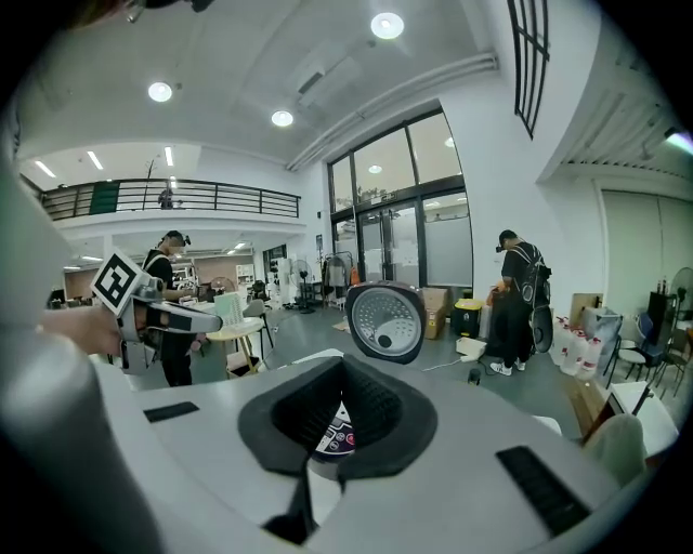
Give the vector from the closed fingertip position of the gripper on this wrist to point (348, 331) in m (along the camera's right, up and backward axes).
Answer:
(0.084, -1.002, -2.776)

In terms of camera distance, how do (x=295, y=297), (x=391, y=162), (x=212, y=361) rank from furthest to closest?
(x=295, y=297), (x=391, y=162), (x=212, y=361)

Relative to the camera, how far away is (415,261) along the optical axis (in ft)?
10.496

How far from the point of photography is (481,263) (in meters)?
2.181

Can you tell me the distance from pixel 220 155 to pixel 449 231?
585.3cm

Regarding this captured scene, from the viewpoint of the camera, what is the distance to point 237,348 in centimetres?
200.5

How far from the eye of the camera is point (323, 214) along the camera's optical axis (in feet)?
14.665

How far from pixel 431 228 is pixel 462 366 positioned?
243.6 centimetres

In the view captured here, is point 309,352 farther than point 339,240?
No

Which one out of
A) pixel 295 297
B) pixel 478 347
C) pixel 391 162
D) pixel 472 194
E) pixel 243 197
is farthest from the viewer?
pixel 295 297

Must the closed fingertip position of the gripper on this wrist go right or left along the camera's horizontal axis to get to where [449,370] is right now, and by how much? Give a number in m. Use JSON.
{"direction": "right", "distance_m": 1.214}

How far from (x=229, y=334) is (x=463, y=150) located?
13.725 feet

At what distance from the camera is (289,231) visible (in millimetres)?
4802

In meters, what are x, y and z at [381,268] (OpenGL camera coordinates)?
(0.874, 0.113, -3.728)

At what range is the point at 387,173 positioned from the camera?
339.9cm

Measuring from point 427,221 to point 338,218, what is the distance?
240.7cm

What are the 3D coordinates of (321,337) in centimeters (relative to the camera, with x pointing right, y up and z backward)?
(-40.2, -111.5, -275.8)

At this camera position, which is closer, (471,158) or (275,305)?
(471,158)

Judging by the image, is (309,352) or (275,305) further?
(275,305)

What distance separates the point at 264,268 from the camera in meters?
7.080

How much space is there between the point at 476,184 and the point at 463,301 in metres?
1.946

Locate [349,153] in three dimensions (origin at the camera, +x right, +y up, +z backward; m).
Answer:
(0.151, 3.418, -4.021)

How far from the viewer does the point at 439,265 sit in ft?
9.497

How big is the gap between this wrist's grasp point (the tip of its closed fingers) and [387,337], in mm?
447

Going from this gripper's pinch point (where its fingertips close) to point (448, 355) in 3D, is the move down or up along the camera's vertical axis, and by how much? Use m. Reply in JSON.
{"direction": "down", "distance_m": 1.012}

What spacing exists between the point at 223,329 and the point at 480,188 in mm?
3929

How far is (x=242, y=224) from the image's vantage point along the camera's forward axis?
3779 millimetres
